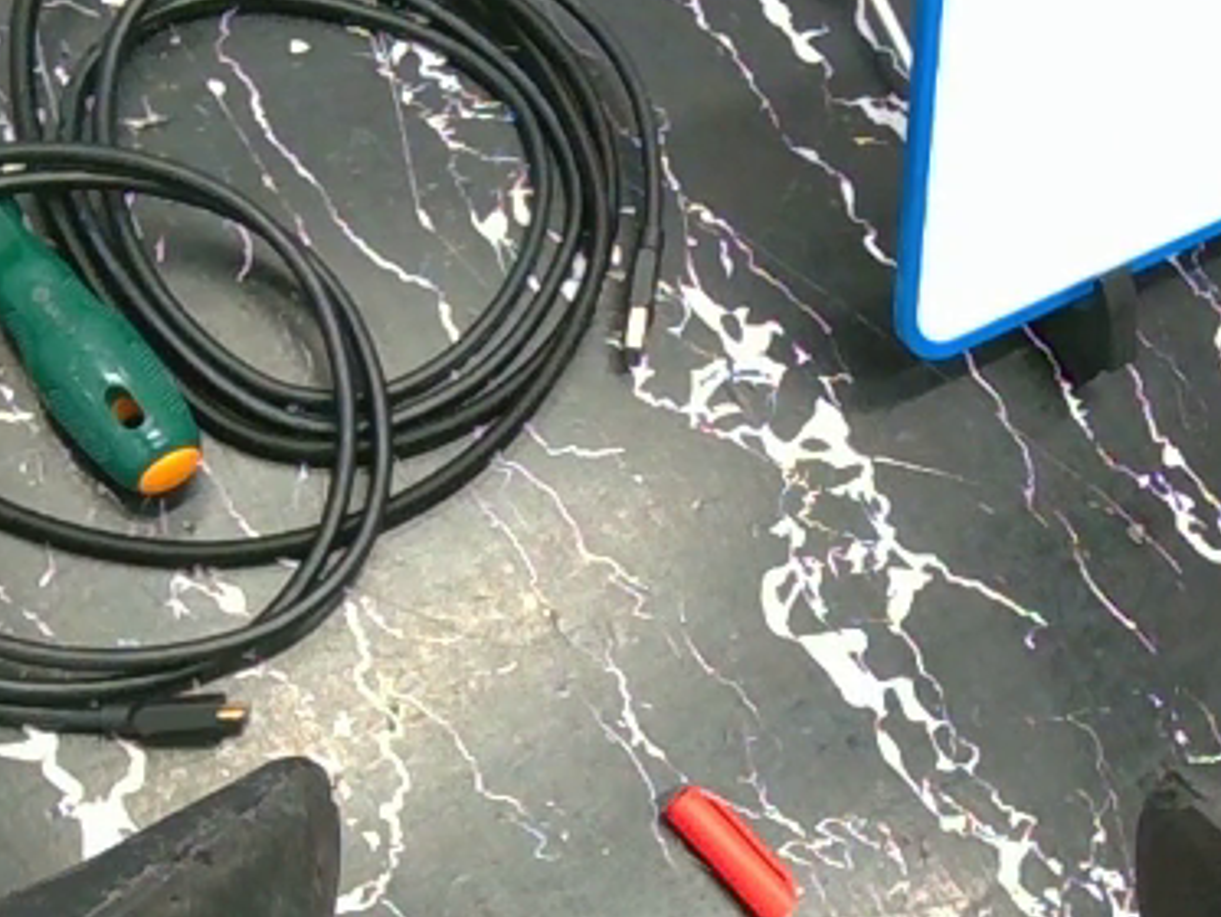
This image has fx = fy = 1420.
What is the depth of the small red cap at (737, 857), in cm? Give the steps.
True size ≈ 4.3 cm
Endpoints: (675, 795), (790, 910)
Size in pixels = √((790 − 675)² + (910 − 795)²) = 163 px
Distance = focal length × true size / size in pixels = 1420 × 4.3 / 163 = 37.5 cm
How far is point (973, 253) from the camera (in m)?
0.40
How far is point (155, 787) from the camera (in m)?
0.34
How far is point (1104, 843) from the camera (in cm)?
41.9
